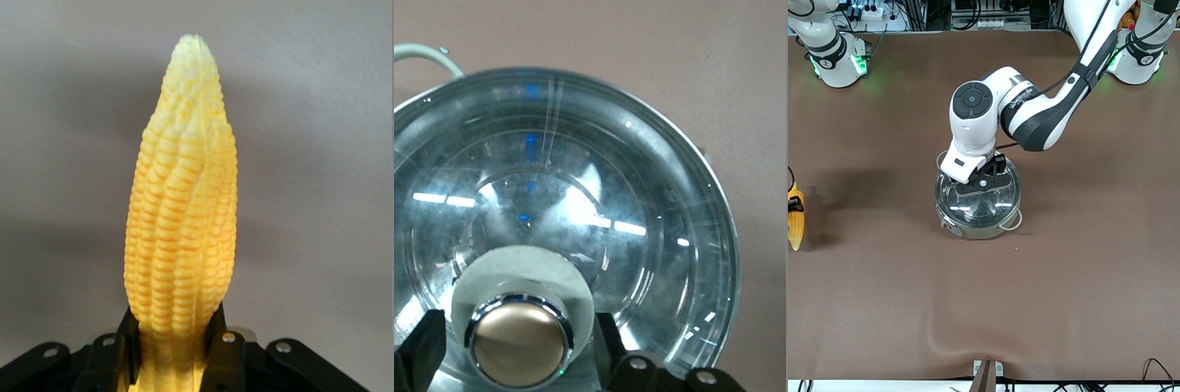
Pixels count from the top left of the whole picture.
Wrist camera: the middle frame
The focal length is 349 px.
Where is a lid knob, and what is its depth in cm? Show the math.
Position in the image: (519, 340)
Opposite edges: (481, 370), (555, 318)
Span in pixels = √((555 − 481)² + (370 − 318)²) = 90 px
Physical span ≈ 3.8 cm
Distance from the camera = focal length × physical span / span in pixels = 349 × 3.8 / 90 = 14.7 cm
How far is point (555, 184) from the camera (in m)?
0.290
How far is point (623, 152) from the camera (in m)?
0.220
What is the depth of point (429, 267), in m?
0.262
